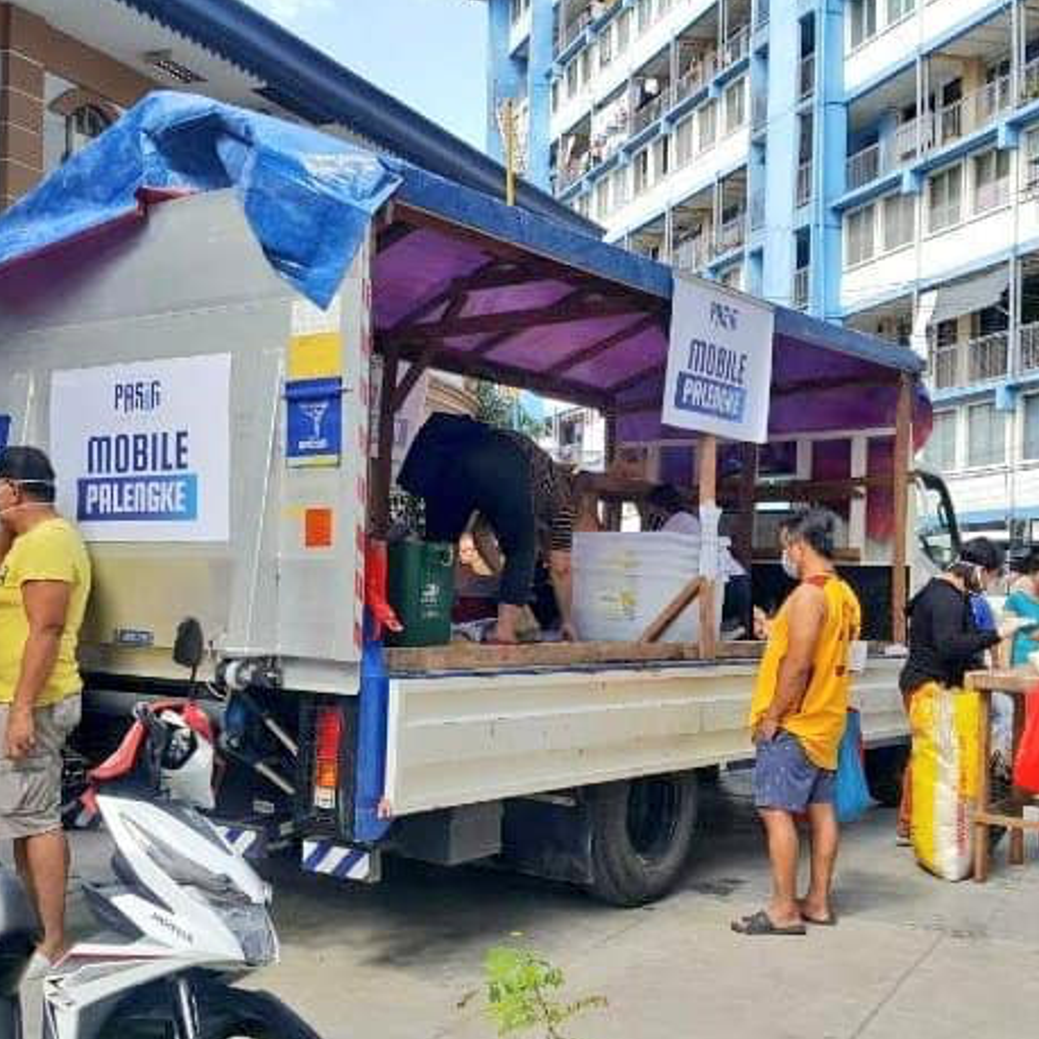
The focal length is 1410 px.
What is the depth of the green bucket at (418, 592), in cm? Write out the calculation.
Edge pixels: (418, 538), (418, 646)
Real size ≈ 39.9 cm
Apparent size = 646 - 538 = 108 px
Distance from the camera = focal length · real size / apparent size = 1410 · 39.9 / 108 = 520.9 cm
